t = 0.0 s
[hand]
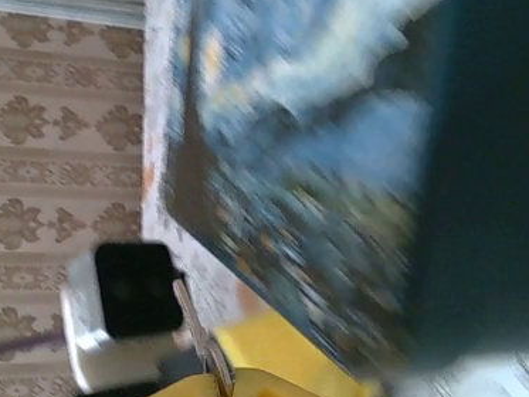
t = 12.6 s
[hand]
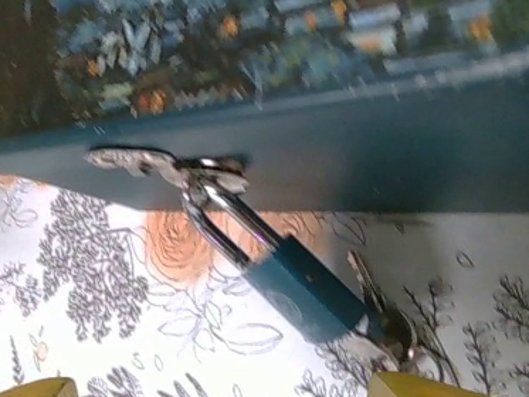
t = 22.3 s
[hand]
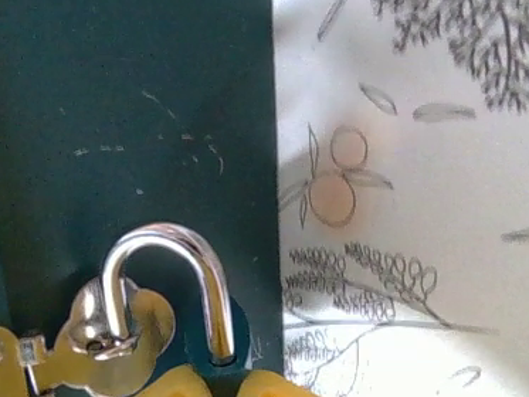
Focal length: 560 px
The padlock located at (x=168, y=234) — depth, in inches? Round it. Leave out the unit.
3
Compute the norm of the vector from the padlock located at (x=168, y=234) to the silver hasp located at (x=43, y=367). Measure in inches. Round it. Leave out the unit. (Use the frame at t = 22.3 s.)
1
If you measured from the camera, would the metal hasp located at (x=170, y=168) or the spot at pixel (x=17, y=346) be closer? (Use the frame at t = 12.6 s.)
metal hasp located at (x=170, y=168)
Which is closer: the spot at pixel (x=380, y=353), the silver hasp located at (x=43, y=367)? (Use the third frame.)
silver hasp located at (x=43, y=367)
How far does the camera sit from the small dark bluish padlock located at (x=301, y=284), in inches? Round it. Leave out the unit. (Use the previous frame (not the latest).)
5
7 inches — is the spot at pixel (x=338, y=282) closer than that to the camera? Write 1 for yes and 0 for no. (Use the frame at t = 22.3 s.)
1
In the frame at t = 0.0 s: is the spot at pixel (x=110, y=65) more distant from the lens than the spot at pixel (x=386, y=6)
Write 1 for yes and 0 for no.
1
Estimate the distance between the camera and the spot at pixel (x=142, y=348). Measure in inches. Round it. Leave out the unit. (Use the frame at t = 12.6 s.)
7
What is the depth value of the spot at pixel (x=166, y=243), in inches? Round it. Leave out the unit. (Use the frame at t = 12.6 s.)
8
